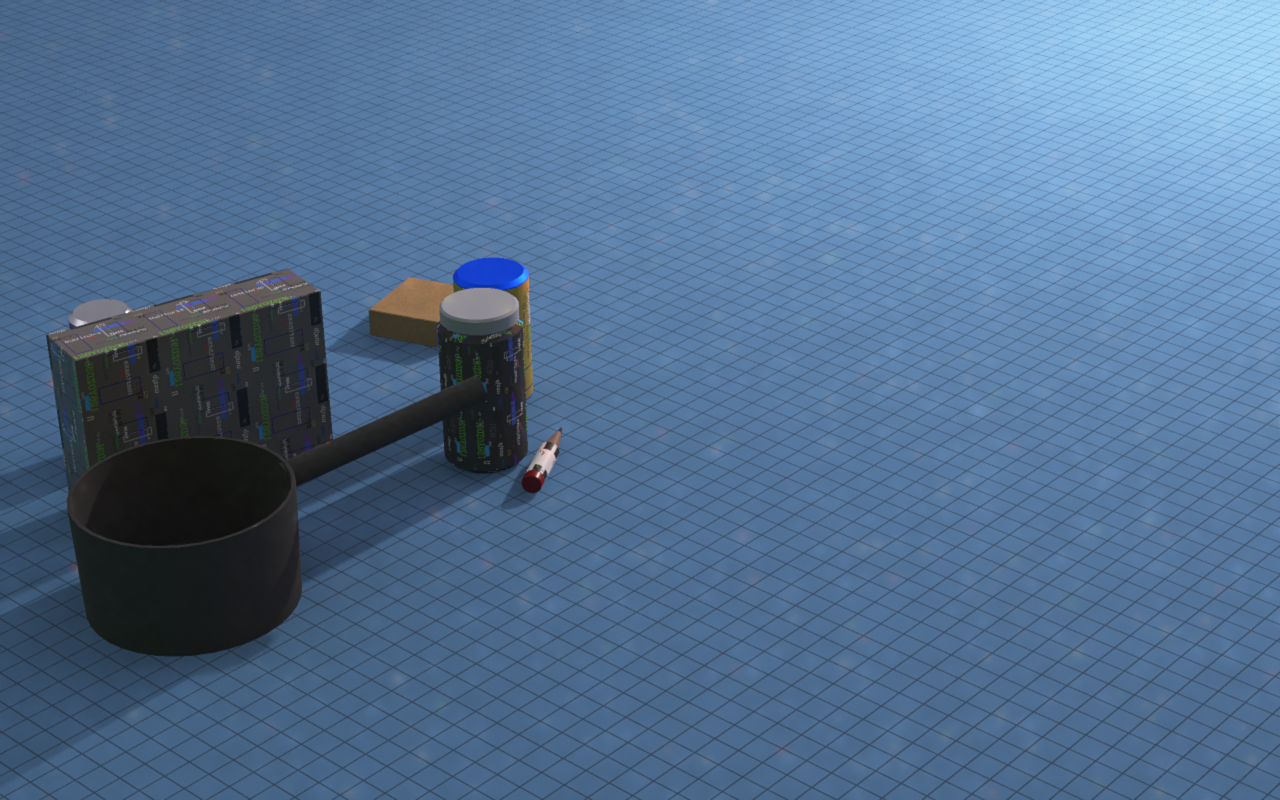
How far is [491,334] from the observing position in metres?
1.923

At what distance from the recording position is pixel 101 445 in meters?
1.870

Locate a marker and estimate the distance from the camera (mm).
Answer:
(542,464), 1962 mm

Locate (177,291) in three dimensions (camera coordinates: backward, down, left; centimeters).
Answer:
(-231.6, -10.7, 45.4)

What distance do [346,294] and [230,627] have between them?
623 mm

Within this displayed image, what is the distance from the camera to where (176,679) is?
5.634ft

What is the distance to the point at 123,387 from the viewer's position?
6.110ft

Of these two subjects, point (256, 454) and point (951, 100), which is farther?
point (951, 100)

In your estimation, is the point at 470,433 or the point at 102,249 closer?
the point at 470,433

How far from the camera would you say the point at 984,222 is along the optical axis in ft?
8.007

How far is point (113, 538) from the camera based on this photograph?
6.044 feet

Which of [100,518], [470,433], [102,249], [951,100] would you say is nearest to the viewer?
[100,518]

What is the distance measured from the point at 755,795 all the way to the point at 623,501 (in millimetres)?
408

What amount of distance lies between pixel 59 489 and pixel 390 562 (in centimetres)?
31.3

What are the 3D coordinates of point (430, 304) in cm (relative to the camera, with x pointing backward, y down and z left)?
(-221.8, -9.0, 19.7)

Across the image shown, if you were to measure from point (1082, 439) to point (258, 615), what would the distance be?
28.58 inches

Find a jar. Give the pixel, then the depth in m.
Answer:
[498, 363], 1.933 m

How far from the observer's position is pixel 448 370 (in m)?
1.944

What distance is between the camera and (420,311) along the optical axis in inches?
86.78
